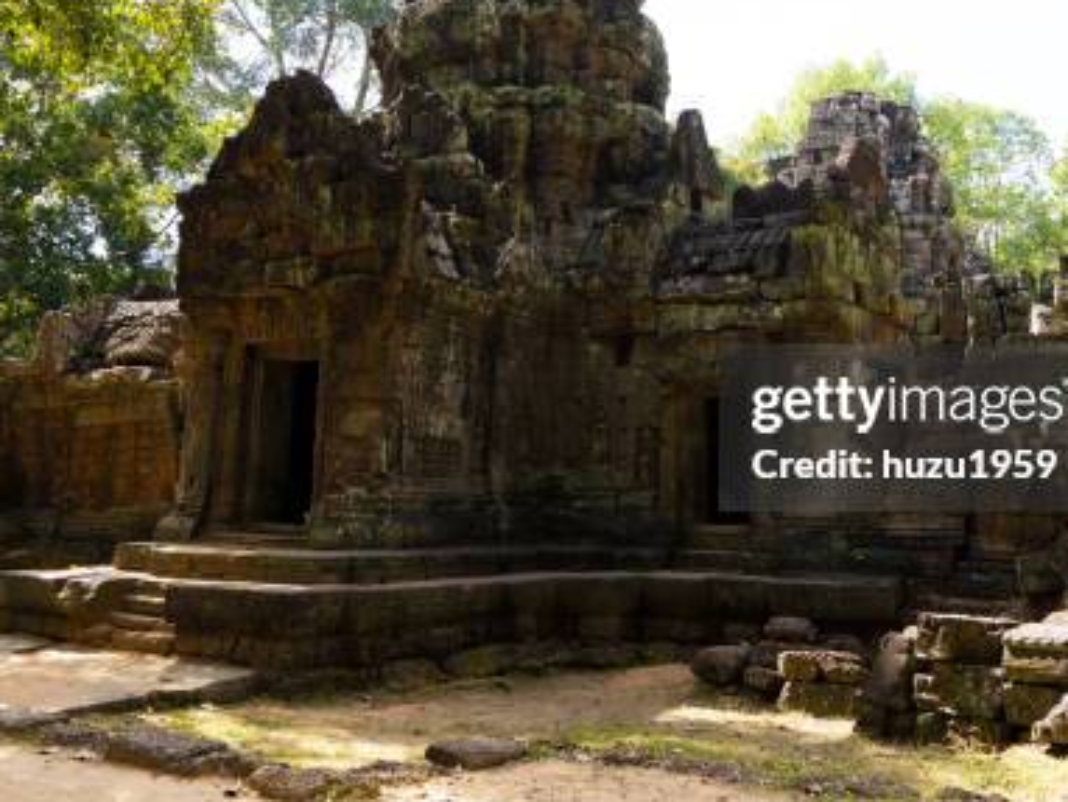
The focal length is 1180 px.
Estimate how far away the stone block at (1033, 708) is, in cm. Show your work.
Edges: (1003, 693), (1065, 693)
Physical span ≈ 32.9 cm
Apparent span = 1065 - 1003 = 62 px
Depth = focal length × physical span / apparent span = 1180 × 32.9 / 62 = 626.2 cm
